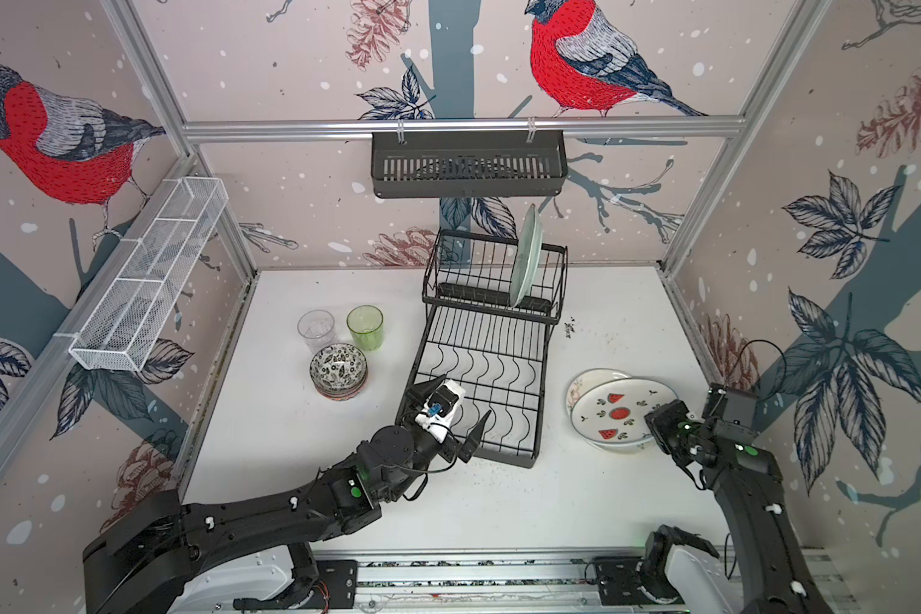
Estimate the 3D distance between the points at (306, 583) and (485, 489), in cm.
35.5
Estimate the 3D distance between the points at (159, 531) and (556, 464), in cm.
68.7
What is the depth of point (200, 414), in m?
1.015
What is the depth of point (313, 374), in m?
0.923
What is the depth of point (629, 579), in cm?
74.4
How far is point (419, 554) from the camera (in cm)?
79.2
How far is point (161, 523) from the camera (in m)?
0.440
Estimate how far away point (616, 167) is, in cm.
105.2
